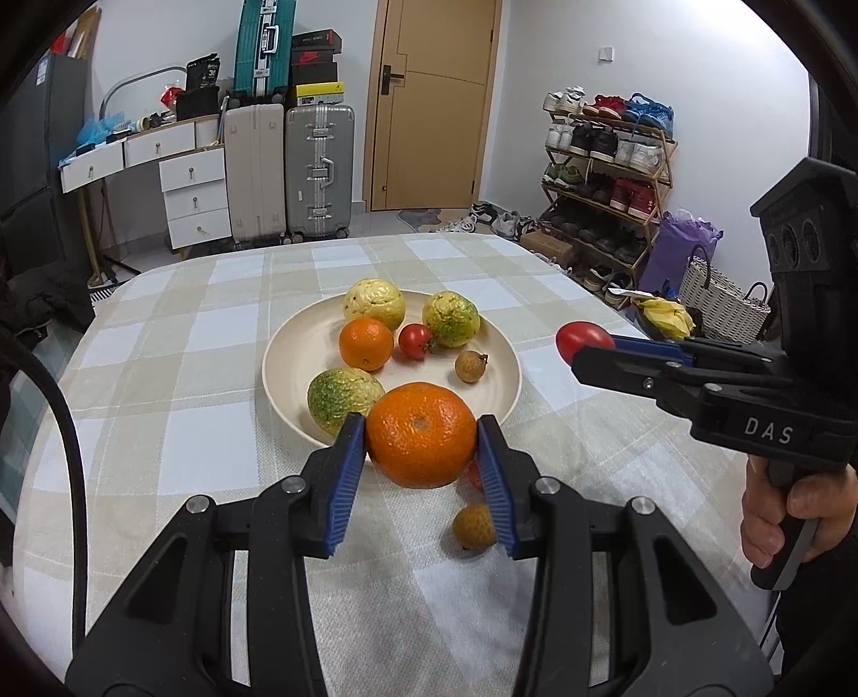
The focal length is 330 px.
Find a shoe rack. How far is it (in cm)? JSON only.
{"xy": [606, 177], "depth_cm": 129.5}
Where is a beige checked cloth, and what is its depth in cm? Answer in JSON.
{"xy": [177, 408], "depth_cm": 20.3}
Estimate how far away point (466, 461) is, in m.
0.11
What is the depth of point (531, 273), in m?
0.47
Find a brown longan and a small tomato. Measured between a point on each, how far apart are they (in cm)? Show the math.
Brown longan: at (471, 366), depth ≈ 24.8 cm
Small tomato: at (414, 341), depth ≈ 26.4 cm
Difference in the image plane ≈ 4.7 cm
Depth difference = 26.4 − 24.8 = 1.6 cm
Distance = √(difference in the image plane² + depth difference²) = √(4.7² + 1.6²) = 5.0 cm
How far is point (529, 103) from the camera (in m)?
1.76
